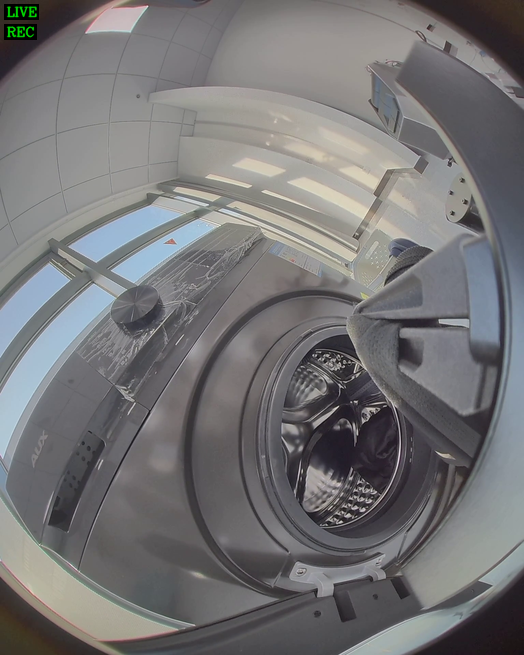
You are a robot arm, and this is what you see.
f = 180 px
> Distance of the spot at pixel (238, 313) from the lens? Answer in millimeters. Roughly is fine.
The spot at pixel (238, 313) sits about 218 millimeters away.
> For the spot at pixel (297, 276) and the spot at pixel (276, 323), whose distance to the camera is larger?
The spot at pixel (297, 276), I'd say.
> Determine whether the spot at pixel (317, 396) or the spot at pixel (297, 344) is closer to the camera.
That would be the spot at pixel (297, 344).
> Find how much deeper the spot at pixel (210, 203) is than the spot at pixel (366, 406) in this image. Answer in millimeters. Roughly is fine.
That's about 1449 millimeters.
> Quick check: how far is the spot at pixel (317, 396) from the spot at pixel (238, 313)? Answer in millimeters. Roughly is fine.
About 428 millimeters apart.
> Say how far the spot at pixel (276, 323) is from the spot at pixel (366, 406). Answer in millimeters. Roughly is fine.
Just about 469 millimeters.
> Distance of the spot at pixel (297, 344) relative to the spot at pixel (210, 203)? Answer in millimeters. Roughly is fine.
Roughly 2454 millimeters in a straight line.
